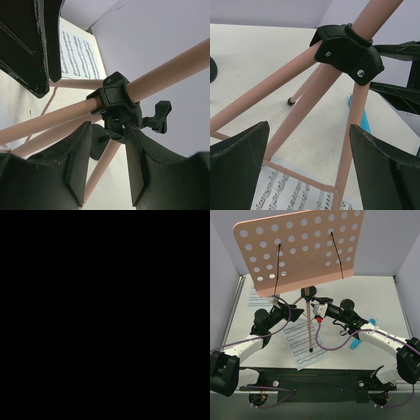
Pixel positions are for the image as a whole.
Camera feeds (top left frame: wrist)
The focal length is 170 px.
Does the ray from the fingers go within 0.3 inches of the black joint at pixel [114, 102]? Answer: no
